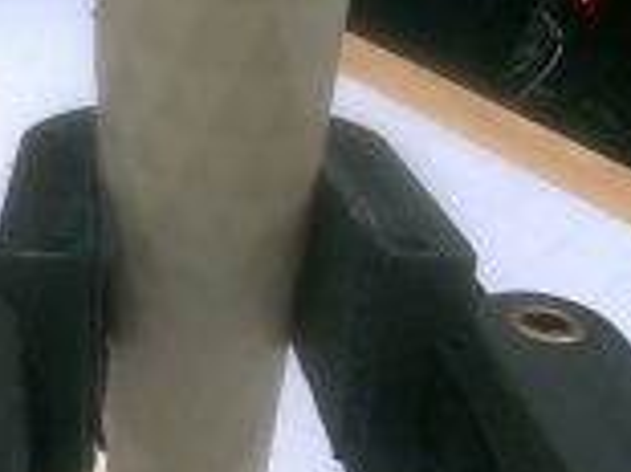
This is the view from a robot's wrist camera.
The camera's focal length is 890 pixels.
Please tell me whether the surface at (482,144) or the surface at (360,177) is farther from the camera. Looks like the surface at (482,144).
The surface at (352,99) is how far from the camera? Somewhere near 513mm.
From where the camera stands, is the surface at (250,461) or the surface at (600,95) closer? The surface at (250,461), I think.
